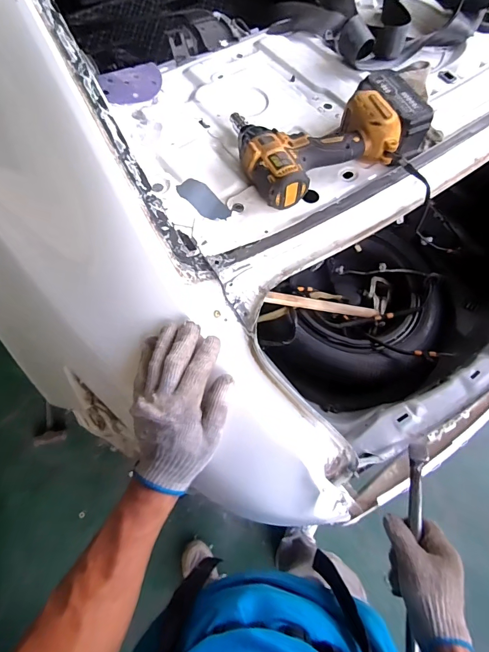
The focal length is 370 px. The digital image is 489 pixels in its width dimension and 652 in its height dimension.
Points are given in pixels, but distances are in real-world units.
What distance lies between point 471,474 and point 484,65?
135.9cm

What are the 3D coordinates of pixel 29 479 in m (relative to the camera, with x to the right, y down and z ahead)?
(-0.789, 0.558, 1.339)

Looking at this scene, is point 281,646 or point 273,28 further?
point 273,28

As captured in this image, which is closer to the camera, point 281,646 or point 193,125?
point 281,646

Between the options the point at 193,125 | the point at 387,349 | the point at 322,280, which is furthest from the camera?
the point at 322,280

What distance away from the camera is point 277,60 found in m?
0.625

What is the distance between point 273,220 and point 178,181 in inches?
5.54

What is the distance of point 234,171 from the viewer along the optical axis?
1.661 ft

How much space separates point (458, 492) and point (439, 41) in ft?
4.704

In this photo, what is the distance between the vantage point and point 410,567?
442 millimetres

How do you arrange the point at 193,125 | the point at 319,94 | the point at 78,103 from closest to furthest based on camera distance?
the point at 78,103 < the point at 193,125 < the point at 319,94

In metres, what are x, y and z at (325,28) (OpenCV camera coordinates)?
(0.149, -0.549, 0.663)

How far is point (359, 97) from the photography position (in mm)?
486

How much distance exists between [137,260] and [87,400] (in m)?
0.242

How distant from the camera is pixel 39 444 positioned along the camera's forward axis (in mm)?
1354

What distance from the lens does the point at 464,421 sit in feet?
3.208

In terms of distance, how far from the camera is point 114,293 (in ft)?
1.497

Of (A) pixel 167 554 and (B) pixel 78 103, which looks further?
(A) pixel 167 554

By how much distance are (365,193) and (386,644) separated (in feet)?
1.984

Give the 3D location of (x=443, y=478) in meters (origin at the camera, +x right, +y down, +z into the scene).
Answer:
(0.750, 0.574, 1.424)

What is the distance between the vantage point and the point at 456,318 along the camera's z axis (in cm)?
110.9

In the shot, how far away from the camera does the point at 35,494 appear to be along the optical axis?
1335 millimetres

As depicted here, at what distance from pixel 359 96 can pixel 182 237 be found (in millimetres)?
307
